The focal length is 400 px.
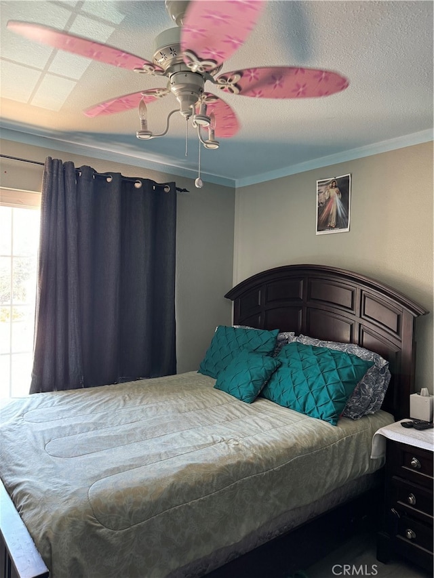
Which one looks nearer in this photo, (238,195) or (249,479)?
(249,479)

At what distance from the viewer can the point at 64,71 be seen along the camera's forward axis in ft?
6.23

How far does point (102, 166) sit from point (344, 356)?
2.31 m

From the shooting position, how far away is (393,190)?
274cm

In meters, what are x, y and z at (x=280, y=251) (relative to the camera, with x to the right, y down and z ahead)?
(0.57, -0.34, 3.56)

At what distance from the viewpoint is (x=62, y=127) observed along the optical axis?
2662 mm

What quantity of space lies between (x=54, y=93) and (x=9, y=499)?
197 centimetres

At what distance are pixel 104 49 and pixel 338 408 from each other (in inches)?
80.1

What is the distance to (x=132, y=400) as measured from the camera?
98.5 inches

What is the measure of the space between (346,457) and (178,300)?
78.5 inches

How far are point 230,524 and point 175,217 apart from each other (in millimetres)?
2425

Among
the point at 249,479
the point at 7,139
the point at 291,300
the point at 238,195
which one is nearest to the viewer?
the point at 249,479

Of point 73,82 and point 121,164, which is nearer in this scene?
point 73,82

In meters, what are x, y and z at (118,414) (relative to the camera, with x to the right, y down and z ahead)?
(-0.56, 0.71, 2.25)

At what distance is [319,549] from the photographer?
2.04 m

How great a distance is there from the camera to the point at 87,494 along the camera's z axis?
1421 millimetres

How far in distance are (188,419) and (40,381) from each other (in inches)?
48.0

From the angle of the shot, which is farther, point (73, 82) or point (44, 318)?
point (44, 318)

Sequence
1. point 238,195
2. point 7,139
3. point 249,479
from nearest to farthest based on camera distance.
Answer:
point 249,479 → point 7,139 → point 238,195

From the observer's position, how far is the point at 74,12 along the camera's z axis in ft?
4.85

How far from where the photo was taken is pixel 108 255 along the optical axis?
10.1ft

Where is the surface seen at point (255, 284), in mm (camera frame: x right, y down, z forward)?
(352, -43, 3578)

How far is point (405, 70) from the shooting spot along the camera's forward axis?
5.95 ft
